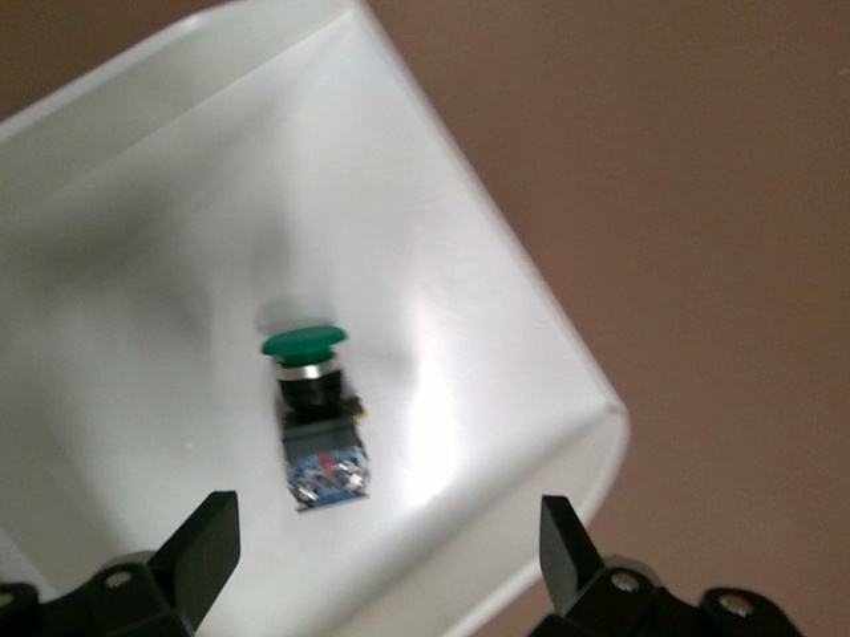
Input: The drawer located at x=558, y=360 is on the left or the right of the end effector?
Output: right
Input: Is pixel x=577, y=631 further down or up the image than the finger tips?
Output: down
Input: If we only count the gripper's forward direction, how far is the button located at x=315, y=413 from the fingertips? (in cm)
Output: roughly 8.2cm
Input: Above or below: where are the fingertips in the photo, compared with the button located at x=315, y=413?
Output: below
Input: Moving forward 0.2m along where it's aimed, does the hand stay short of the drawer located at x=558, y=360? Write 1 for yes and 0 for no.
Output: 0
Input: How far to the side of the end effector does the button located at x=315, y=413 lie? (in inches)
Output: left: 1.7in
